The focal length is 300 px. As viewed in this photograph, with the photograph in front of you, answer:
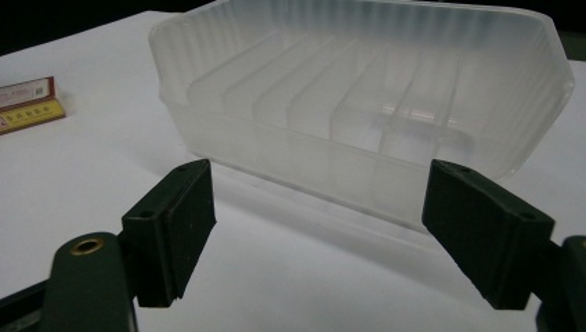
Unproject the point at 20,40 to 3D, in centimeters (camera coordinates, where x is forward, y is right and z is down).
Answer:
(84.2, -76.7, -35.1)

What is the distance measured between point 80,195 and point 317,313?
7.38 inches

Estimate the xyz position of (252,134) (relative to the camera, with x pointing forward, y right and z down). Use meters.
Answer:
(0.187, -0.025, -0.019)

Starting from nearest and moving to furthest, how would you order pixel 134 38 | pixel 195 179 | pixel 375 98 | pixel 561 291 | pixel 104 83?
pixel 561 291, pixel 195 179, pixel 375 98, pixel 104 83, pixel 134 38

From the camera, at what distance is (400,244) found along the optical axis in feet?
0.58

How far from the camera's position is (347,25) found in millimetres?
253

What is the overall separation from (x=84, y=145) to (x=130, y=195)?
0.09 metres

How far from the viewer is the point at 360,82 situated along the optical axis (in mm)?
200

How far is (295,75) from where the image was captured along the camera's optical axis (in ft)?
0.69

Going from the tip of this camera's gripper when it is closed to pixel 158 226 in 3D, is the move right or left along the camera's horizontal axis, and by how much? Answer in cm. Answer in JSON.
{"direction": "left", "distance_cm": 3.8}

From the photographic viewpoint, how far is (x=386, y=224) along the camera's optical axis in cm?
18.7

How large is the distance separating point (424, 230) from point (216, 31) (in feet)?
0.74

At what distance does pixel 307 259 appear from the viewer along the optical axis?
0.17 m

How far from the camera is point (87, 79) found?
36.9cm

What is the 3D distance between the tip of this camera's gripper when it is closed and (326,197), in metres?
0.09

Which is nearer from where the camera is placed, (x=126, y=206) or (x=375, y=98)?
(x=126, y=206)

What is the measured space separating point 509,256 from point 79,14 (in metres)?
1.24

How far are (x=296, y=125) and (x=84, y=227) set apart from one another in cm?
15.3

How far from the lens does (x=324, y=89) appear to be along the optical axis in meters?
0.22

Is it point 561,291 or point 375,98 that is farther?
point 375,98

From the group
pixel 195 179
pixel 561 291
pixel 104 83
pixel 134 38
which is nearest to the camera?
pixel 561 291

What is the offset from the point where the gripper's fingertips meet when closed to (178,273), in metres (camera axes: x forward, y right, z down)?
(-0.041, -0.036, 0.019)

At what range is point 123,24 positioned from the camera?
1.796ft

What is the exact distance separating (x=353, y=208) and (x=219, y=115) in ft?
0.34

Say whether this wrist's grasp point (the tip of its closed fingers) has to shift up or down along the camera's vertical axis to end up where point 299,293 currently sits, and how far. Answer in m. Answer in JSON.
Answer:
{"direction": "down", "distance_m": 0.060}

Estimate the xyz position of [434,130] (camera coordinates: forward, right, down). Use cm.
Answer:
(25.3, 12.0, -2.9)

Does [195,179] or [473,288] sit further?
[473,288]
